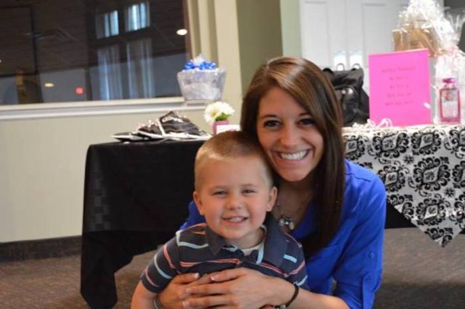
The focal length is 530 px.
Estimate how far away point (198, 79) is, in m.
2.391
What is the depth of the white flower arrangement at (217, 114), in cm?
205.1
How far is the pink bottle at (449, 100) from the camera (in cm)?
159.6
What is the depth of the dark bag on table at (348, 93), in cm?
205.9
